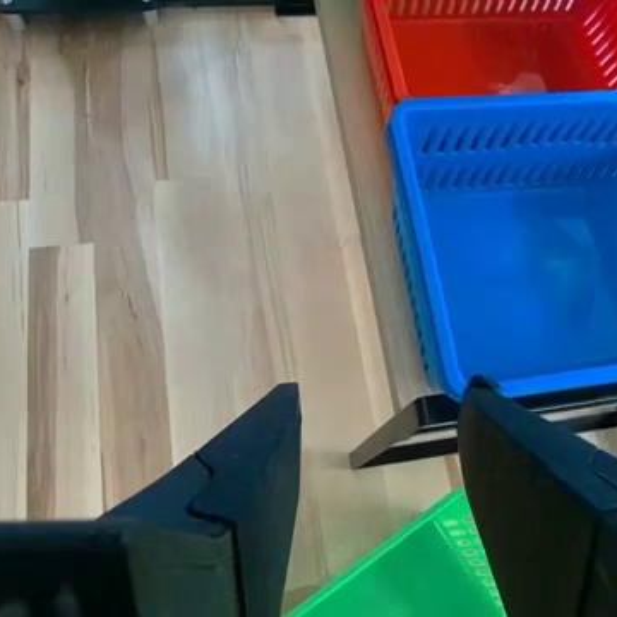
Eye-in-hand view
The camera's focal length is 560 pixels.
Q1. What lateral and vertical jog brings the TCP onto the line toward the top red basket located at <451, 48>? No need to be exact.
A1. Before approaching the top red basket located at <451, 48>, the arm must first move 3 in right and 3 in up.

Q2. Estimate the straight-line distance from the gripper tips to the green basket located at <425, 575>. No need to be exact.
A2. The separation between the fingertips and the green basket located at <425, 575> measures 12 in.

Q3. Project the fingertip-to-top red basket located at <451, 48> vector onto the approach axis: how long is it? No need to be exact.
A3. For the fingertips to be even with the top red basket located at <451, 48>, the arm must advance 12 in.

